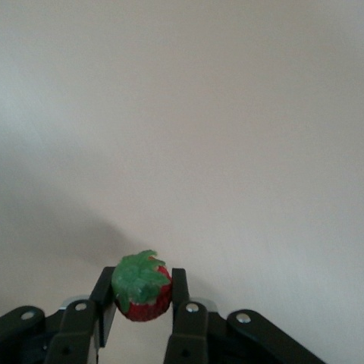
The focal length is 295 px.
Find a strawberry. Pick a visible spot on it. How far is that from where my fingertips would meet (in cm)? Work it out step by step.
Where the fingertips would meet: pixel (144, 296), depth: about 16.4 cm
Strawberry: pixel (142, 290), depth: about 12.7 cm
Ahead = object depth - fingertip depth = 12.7 - 16.4 = -3.7 cm
Right of the fingertips: about 0.2 cm
Down from the fingertips: about -1.6 cm
Total distance = sqrt(ahead^2 + right^2 + down^2) = sqrt((-3.7)^2 + 0.2^2 + (-1.6)^2) = 4.0 cm
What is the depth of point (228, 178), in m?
0.216
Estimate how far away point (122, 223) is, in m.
0.209
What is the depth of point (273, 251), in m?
0.213
